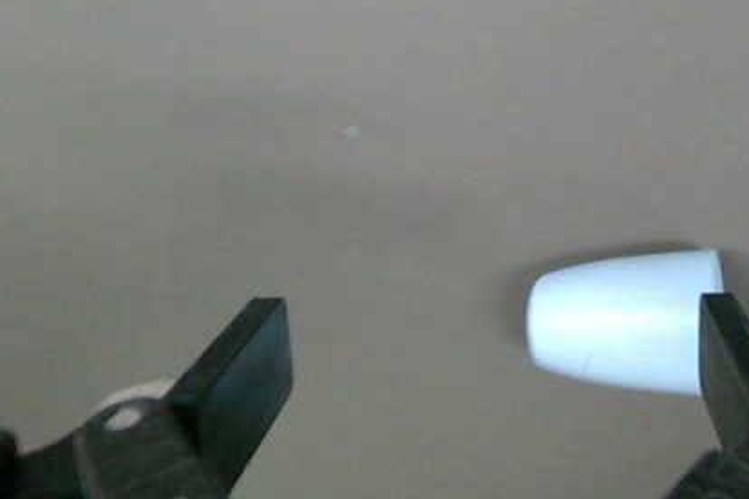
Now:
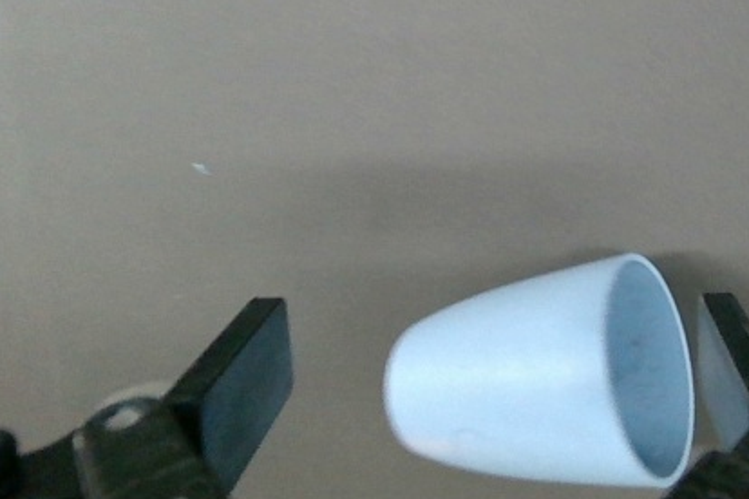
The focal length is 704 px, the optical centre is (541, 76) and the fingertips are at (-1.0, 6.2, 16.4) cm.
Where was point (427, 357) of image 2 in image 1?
[561, 299]
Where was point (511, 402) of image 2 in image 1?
[633, 338]
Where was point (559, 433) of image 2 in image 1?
[666, 361]
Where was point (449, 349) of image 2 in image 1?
[579, 296]
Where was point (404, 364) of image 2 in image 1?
[541, 304]
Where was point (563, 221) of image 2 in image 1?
[630, 212]
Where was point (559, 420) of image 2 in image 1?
[668, 353]
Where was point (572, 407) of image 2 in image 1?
[679, 346]
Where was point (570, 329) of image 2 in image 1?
[680, 296]
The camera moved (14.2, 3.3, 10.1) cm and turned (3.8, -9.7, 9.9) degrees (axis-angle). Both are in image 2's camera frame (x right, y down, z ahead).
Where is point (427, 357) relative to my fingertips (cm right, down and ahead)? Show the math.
Match in image 1: (561, 299)
Lens distortion: small
With the camera's turn undone = (561, 299) rotated by (-3.8, 9.7, -9.9) degrees = (728, 340)
Disparity in x = 728 - 427 = 301 px
Pixels from centre = 728 - 541 = 187 px
Depth = (focal length × move right - pixels from centre × move ahead) / disparity = (704 × 14.2 - 187 × 10.1) / 301 = (9996.8 - 1888.7) / 301 = 8108.1 / 301 = 26.9 cm
Right of the camera = (x - centre x) × depth / focal length = (427 - 541) × 26.9 / 704 = -4.4 cm
Down from the camera = (y - centre y) × depth / focal length = (357 - 76) × 26.9 / 704 = 10.7 cm
From the fingertips = (right, down, depth) - fingertips = (-4.4, 10.7, 26.9) - (-1.0, 6.2, 16.4) = (-3.4, 4.5, 10.5) cm
Between the fingers? no
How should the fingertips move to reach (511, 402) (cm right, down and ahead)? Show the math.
Match in image 1: (633, 338)
Lens distortion: small
With the camera's turn undone = (633, 338) rotated by (-3.8, 9.7, -9.9) degrees = (814, 373)
Disparity in x = 814 - 511 = 303 px
Pixels from centre = 814 - 541 = 273 px
Depth = (focal length × move right - pixels from centre × move ahead) / disparity = (704 × 14.2 - 273 × 10.1) / 303 = (9996.8 - 2757.3) / 303 = 7239.5 / 303 = 23.9 cm
Right of the camera = (x - centre x) × depth / focal length = (511 - 541) × 23.9 / 704 = -1.0 cm
Down from the camera = (y - centre y) × depth / focal length = (402 - 76) × 23.9 / 704 = 11.1 cm
From the fingertips = (right, down, depth) - fingertips = (-1.0, 11.1, 23.9) - (-1.0, 6.2, 16.4) = (0.0, 4.9, 7.5) cm
Between the fingers? no
